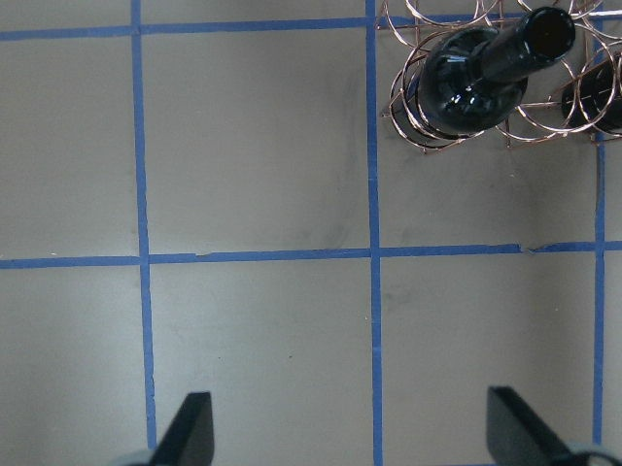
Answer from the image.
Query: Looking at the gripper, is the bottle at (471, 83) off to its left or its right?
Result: I'd say right.
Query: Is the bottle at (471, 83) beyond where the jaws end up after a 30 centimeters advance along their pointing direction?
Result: No.
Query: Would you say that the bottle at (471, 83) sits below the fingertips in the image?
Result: No.
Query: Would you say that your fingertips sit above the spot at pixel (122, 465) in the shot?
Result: Yes.
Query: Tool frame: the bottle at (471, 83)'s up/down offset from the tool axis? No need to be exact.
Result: 14 centimeters up in the tool frame.
